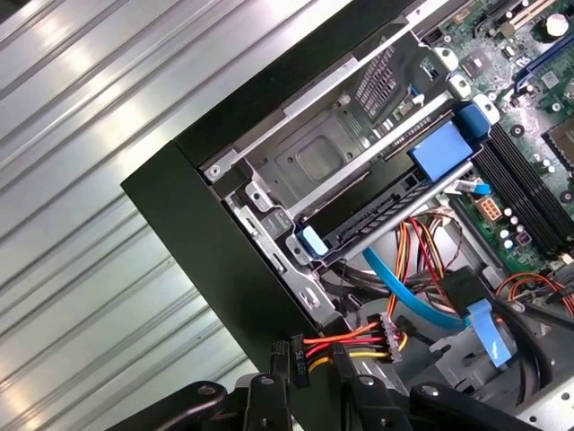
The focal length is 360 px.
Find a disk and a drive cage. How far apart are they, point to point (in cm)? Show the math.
Disk: pixel (386, 215), depth: about 20.1 cm
Drive cage: pixel (314, 156), depth: about 34.6 cm
Offset across the image: about 6.6 cm
Depth offset = 34.6 - 20.1 = 14.5 cm
Distance = sqrt(offset across the image^2 + depth offset^2) = sqrt(6.6^2 + 14.5^2) = 15.9 cm
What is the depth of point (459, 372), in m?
0.286
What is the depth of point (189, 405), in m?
0.093
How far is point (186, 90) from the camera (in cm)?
35.5
